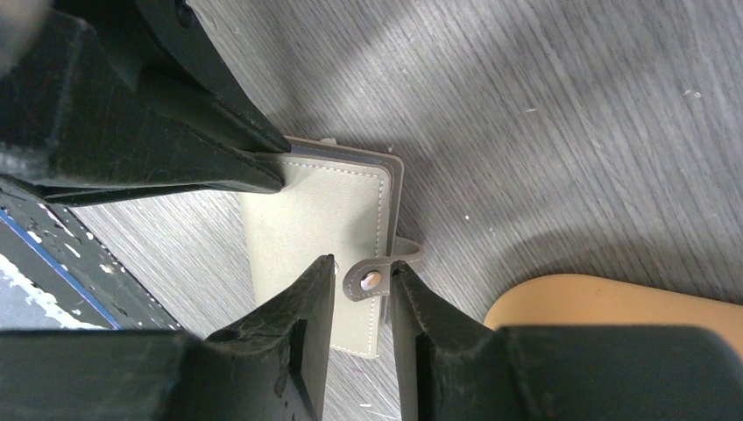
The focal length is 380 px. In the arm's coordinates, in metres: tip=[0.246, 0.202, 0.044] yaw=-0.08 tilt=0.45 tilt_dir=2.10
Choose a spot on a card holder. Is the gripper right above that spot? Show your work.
Card holder: pixel (331, 214)
Where the gripper would land: (369, 240)
Error right in the image ≈ -0.017 m
Error up in the image ≈ 0.010 m
Image right, in the arm's axes = (cos(yaw), sin(yaw)) = (cos(-0.08), sin(-0.08)) = (0.997, -0.080)
Image up, in the arm's axes = (-sin(yaw), cos(yaw)) = (0.080, 0.997)
Move = error right × image right + error up × image up = -0.017 × (0.997, -0.080) + 0.010 × (0.080, 0.997) = (-0.016, 0.011) m
Goal = tip + move = (0.246, 0.202) + (-0.016, 0.011) = (0.230, 0.213) m
Length of the move = √((-0.016)² + 0.011²) = 0.019 m
Lined up (within 0.02 m)? 0.019 < 0.02, so yes
